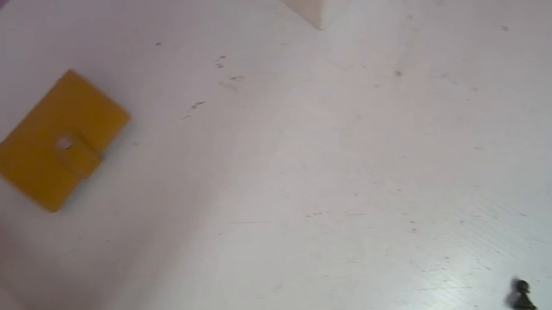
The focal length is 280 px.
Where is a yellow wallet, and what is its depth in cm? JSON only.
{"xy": [46, 156], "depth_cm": 24.3}
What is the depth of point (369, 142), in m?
0.27
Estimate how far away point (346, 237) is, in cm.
24.9
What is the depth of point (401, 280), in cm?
24.2
